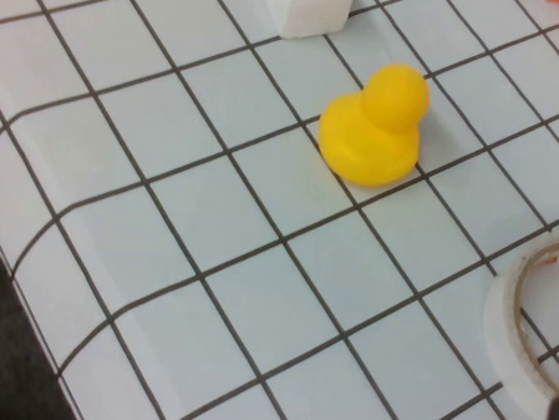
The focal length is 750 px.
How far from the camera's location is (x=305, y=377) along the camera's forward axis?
29.2 cm

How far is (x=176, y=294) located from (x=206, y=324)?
0.017 m

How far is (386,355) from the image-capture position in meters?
0.304

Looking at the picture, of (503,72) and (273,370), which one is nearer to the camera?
(273,370)

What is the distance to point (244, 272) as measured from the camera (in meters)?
0.310

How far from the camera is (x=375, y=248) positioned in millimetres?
328

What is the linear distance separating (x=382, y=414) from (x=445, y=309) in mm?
56

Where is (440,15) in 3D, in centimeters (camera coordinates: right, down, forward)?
(8.6, -10.4, 40.8)

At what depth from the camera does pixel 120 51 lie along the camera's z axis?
0.355 meters

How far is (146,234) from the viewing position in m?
0.310

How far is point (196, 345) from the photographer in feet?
0.953

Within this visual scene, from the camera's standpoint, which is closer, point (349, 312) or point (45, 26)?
point (349, 312)

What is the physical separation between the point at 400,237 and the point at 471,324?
1.91 inches

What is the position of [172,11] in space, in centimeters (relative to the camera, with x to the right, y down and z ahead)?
(-5.2, -9.6, 37.4)

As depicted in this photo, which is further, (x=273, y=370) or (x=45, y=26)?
(x=45, y=26)

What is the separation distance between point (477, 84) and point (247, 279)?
168 mm

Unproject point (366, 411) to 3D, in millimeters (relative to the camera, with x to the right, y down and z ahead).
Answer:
(34, 79, 290)

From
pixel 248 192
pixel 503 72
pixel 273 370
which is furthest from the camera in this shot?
pixel 503 72

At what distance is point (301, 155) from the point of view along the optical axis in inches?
13.61

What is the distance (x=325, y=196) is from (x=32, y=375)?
888mm

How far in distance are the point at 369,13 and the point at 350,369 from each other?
19.6 cm

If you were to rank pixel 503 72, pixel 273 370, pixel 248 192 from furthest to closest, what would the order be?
pixel 503 72, pixel 248 192, pixel 273 370

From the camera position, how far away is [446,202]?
1.143 feet
